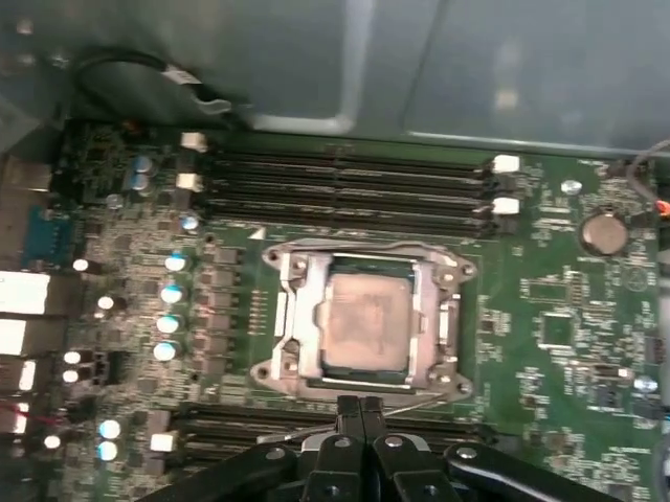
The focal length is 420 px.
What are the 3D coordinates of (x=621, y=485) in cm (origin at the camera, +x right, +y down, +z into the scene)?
(13.3, 10.6, 19.0)

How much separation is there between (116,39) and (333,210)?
0.11m

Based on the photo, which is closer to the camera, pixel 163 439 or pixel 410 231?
pixel 163 439

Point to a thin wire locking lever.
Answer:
[399, 410]

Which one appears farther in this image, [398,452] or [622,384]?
[622,384]

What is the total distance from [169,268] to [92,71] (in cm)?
8.7

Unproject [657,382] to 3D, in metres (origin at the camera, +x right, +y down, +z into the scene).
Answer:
(0.155, 0.060, 0.195)

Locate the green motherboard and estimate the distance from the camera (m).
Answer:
(556, 315), 0.200 m

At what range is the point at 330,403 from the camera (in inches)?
7.58

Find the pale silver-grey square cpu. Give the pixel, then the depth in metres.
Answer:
[363,331], 0.190 metres

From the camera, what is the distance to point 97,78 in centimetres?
17.0

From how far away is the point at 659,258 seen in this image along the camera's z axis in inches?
8.58

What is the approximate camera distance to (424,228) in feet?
0.67

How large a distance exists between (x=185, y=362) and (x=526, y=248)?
174 millimetres

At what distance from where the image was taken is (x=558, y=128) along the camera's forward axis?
0.19 metres

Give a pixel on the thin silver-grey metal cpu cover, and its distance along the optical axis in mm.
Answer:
(297,333), 192 mm

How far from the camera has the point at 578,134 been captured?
0.19 metres

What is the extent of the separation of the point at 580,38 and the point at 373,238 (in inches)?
4.40

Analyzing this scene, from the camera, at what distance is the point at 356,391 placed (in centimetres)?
19.3

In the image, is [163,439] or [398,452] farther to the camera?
[163,439]

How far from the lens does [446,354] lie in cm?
19.2
